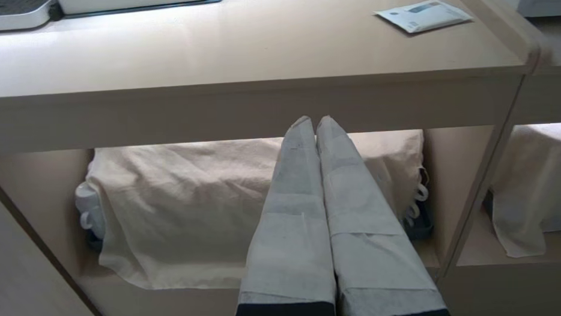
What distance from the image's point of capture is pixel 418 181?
832mm

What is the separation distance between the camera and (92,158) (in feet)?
3.069

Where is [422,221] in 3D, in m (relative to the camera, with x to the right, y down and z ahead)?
(0.319, 0.144, 0.879)

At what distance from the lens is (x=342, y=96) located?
0.531 m

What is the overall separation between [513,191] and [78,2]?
0.978 metres

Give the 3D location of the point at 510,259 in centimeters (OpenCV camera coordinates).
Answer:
(50.6, 22.3, 85.7)

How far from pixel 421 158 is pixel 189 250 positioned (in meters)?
0.552

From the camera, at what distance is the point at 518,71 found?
511 millimetres

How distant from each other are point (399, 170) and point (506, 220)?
0.981ft

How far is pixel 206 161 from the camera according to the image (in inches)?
34.05

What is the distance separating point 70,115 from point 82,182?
396 millimetres

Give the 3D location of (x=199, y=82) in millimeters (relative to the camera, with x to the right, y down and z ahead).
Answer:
(-109, -101, 519)

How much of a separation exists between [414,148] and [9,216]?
782 mm

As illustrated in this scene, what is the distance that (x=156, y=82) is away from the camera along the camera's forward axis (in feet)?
1.725

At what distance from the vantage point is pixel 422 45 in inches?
22.05

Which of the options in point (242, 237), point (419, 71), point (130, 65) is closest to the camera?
point (419, 71)

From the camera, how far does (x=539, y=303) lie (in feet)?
3.170

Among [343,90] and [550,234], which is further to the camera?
[550,234]

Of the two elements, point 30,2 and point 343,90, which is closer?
point 343,90

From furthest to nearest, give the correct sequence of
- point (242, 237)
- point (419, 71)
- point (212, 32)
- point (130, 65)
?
point (242, 237)
point (212, 32)
point (130, 65)
point (419, 71)

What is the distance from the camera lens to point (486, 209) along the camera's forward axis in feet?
3.090

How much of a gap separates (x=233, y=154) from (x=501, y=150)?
517mm

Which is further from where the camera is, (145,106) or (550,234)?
(550,234)
